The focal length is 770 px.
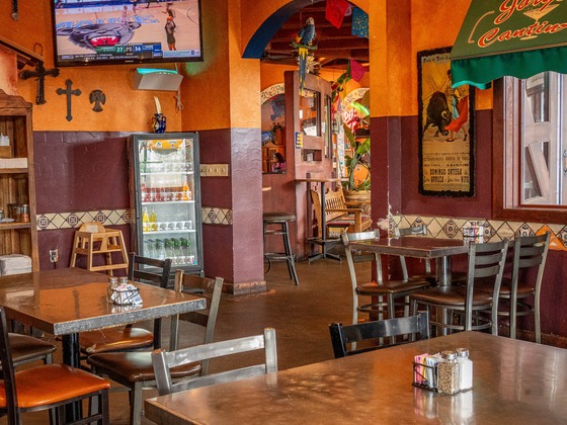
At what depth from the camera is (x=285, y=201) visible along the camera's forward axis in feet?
36.0

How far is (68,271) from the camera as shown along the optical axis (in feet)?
16.3

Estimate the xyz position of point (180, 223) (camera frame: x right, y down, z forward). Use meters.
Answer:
(-1.19, 0.12, 8.82)

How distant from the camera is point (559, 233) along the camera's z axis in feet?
18.6

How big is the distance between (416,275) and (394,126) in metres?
1.32

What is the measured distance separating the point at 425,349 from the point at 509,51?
10.1 feet

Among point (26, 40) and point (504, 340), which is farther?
point (26, 40)

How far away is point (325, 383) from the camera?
2.44 metres

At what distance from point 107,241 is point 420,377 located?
6.19m

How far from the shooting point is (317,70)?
12116mm

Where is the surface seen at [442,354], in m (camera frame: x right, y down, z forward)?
(0.49, 0.44, 2.40)

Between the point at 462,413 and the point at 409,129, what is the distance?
15.5 feet

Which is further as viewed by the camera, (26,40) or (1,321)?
(26,40)

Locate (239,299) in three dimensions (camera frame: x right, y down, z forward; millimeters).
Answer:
(-486, 955, 8431)

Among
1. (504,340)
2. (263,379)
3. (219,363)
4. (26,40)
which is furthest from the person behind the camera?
(26,40)

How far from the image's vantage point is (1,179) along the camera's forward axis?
6977 millimetres

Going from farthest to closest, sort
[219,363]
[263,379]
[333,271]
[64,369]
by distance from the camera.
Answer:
1. [333,271]
2. [219,363]
3. [64,369]
4. [263,379]

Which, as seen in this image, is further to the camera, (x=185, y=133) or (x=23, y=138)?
(x=185, y=133)

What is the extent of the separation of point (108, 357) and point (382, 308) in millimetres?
2803

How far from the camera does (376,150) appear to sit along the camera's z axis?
6.82 metres

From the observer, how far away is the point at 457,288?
18.6 feet

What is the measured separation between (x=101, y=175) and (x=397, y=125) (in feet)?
11.5

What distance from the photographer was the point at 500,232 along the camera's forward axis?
6096mm
